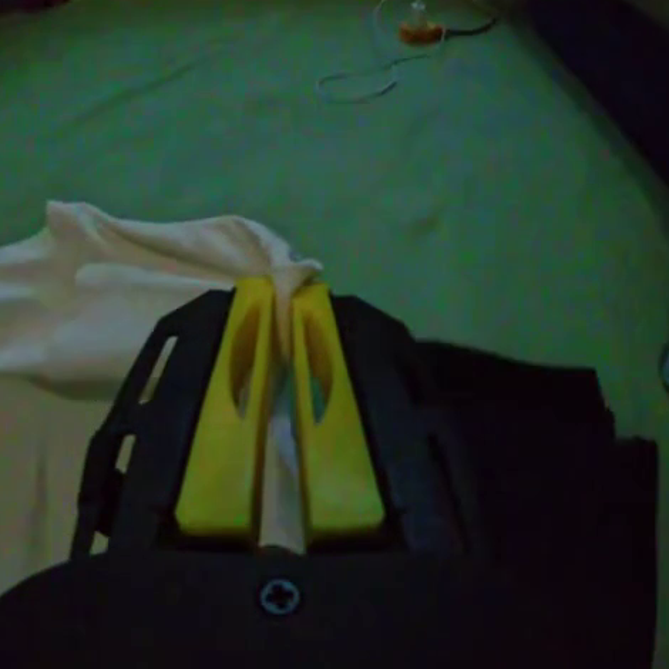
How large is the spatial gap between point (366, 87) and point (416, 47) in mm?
239

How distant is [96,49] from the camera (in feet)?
2.257

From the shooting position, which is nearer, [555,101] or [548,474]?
[548,474]

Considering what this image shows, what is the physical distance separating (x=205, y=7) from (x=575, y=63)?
96.9 cm

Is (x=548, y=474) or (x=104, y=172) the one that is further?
(x=104, y=172)

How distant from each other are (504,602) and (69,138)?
77.0 cm

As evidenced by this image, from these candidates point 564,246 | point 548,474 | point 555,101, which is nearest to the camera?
point 548,474

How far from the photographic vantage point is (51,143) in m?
0.526

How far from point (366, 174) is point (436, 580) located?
1.764ft

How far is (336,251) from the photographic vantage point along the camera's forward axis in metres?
0.458

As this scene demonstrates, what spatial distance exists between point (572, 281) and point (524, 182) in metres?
0.177

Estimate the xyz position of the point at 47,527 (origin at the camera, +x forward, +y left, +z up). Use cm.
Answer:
(29.8, 26.7, -19.3)

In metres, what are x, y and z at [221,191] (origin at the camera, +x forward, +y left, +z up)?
(0.492, 0.149, 0.189)

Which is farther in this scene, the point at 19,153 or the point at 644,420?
the point at 19,153

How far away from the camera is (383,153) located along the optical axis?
54.7 cm

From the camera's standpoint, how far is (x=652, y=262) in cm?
49.6

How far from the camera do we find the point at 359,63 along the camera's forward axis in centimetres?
67.5

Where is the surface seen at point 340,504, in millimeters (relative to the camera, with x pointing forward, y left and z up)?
(67, -1, -30)

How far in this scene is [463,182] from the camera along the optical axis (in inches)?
20.85

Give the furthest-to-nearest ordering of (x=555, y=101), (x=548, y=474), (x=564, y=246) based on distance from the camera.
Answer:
(x=555, y=101), (x=564, y=246), (x=548, y=474)

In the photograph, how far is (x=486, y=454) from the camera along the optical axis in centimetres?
29.7

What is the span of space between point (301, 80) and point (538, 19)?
81.5 centimetres

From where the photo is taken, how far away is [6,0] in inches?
30.34
